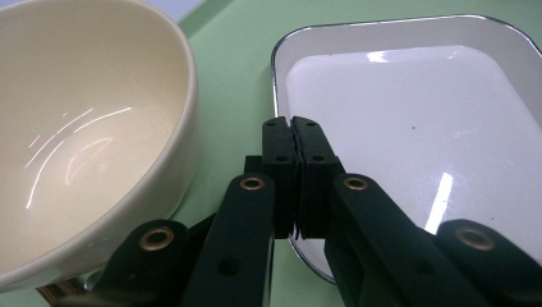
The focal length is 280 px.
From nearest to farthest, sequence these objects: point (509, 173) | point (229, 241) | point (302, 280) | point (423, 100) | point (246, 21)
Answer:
point (229, 241), point (302, 280), point (509, 173), point (423, 100), point (246, 21)

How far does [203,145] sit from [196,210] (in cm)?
3.9

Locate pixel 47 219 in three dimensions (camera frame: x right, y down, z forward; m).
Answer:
(-0.114, 0.033, 0.140)

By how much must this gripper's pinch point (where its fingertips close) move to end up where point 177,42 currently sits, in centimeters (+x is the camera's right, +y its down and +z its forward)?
(-4.3, -4.0, 0.3)

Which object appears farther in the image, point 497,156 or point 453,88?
point 453,88

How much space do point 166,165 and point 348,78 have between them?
137 millimetres

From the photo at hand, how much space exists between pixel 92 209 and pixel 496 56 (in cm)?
26.1

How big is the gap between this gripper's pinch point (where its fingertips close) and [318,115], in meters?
0.07

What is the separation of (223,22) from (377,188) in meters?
0.19

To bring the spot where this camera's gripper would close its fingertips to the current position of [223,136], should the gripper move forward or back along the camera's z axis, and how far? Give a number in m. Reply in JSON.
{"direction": "forward", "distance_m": 0.054}

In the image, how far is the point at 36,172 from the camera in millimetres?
152

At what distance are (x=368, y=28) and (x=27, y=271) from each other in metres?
0.20

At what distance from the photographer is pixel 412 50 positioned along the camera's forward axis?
0.631 feet

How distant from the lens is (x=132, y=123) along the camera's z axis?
0.554ft

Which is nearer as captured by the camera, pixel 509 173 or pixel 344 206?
pixel 344 206

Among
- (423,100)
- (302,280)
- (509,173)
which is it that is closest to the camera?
(302,280)

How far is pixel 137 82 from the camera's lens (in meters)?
0.16

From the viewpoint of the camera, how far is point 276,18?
0.702 feet

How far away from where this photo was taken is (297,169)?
0.293 feet

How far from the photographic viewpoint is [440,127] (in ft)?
0.52

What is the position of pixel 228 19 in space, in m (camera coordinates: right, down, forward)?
(-0.033, -0.104, 0.214)

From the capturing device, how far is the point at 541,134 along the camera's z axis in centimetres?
15.4

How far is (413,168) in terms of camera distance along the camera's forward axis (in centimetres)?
14.7

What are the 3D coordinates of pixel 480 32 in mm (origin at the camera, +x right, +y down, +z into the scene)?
(137, -80, 181)

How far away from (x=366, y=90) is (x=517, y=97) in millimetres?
90

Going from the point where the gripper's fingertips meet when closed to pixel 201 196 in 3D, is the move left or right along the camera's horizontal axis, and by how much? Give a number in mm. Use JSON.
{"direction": "left", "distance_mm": 41}

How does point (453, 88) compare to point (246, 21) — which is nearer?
point (453, 88)
